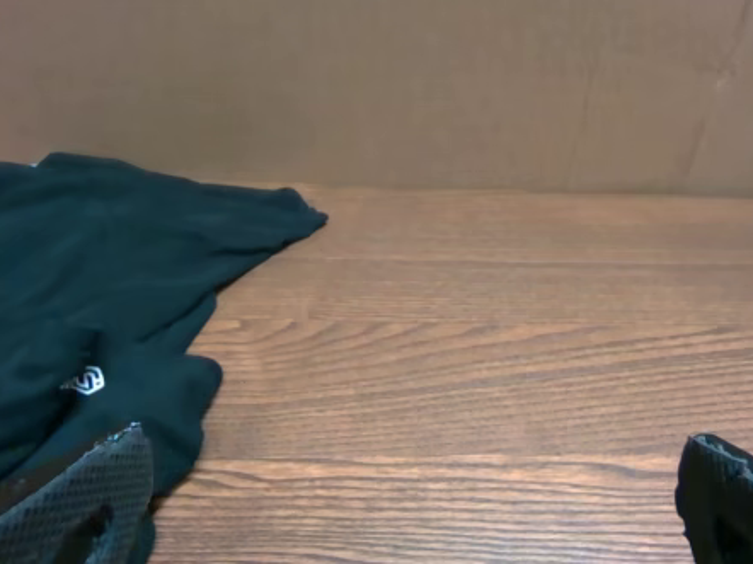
### What's the remaining forward stroke to the white printed logo?
172 mm

### How far forward of the tool tip is the black garment at pixel (55, 276), along the tool axis?
274 mm

### In which lateral direction, left or right, does the white printed logo sit relative to the gripper?
Left

### To grab the black garment at pixel (55, 276), do I steer left or right?
Left

